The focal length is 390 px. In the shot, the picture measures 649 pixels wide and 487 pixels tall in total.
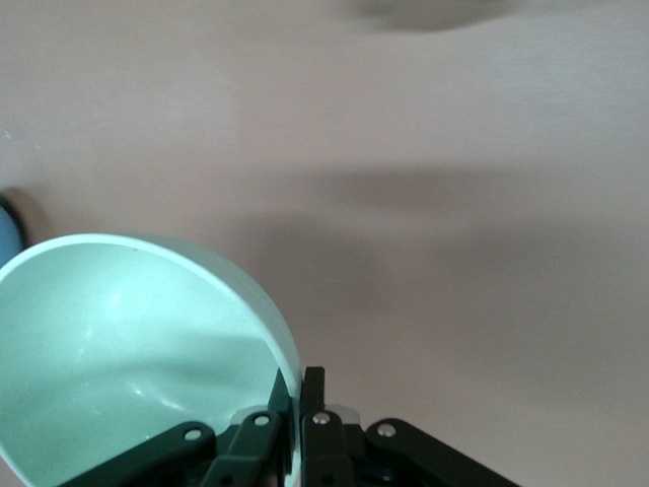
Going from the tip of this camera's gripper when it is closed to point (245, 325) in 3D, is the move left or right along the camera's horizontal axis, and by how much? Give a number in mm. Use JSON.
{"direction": "left", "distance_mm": 27}

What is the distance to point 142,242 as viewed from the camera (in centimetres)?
12.9

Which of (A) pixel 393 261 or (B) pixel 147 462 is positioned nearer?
(B) pixel 147 462

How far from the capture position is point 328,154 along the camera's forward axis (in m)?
0.303

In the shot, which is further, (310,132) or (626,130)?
(310,132)

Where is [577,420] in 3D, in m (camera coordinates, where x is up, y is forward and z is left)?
(-0.127, 0.281, -0.181)

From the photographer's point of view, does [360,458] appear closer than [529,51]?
Yes

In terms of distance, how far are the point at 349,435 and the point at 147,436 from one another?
121 mm

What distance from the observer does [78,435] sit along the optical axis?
16.8 cm

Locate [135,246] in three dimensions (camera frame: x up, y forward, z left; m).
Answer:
(0.000, 0.130, 0.064)

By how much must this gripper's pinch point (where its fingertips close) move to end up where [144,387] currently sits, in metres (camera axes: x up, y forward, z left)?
(-0.009, 0.025, 0.078)

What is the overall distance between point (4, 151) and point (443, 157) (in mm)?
490

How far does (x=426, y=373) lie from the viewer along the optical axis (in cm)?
31.8

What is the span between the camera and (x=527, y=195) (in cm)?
25.8

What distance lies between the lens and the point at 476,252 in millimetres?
279

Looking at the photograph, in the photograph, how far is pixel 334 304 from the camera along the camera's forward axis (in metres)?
0.335

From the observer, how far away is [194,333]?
0.611 ft

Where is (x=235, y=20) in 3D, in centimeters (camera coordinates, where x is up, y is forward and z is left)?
(17.5, 30.3, 7.1)

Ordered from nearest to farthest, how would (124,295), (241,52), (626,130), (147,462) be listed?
(147,462) < (124,295) < (626,130) < (241,52)

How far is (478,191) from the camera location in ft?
0.882

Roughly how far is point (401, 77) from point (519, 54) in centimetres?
7.4

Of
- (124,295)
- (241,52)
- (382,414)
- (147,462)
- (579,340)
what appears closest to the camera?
(147,462)

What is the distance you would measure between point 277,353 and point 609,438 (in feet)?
0.918

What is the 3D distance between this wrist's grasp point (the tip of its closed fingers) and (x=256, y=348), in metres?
0.033

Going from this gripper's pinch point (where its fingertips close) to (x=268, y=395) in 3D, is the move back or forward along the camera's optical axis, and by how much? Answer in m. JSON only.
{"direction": "forward", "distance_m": 0.020}

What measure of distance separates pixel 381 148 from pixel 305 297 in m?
0.143
